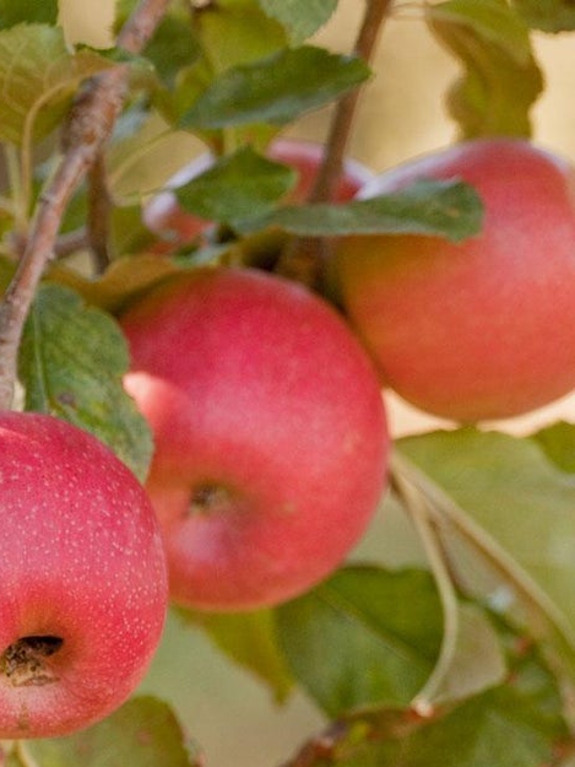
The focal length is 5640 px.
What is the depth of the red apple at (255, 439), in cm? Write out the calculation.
Opposite edges: (251, 271), (251, 610)
Physical size ≈ 9.6 cm
Apparent size = 610 - 271 = 339 px
Distance = focal length * physical size / apparent size = 5640 * 9.6 / 339 = 159.7 cm
